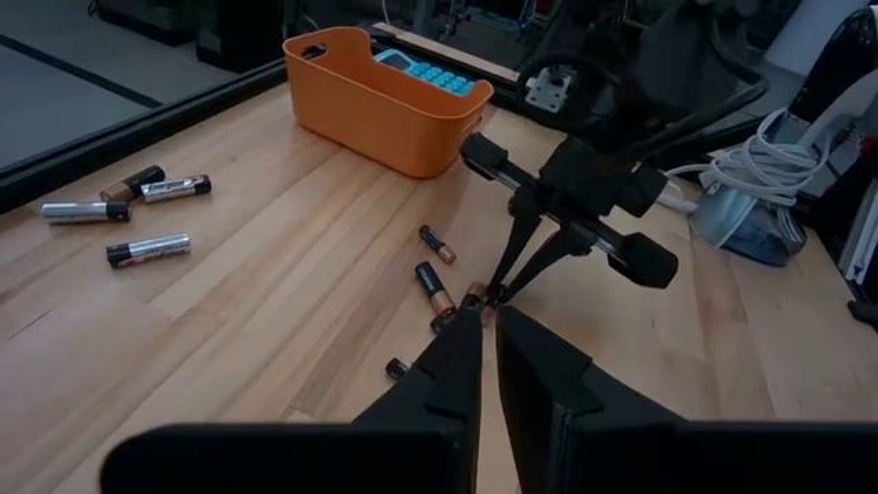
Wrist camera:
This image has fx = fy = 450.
sideways and up-down end effector shift to the small orange plastic bin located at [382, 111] - 0.068 m to the left / 0.035 m up
claw tip to the battery located at [126, 254] distance - 0.288 m
the small orange plastic bin approach depth from the gripper tips - 0.345 m
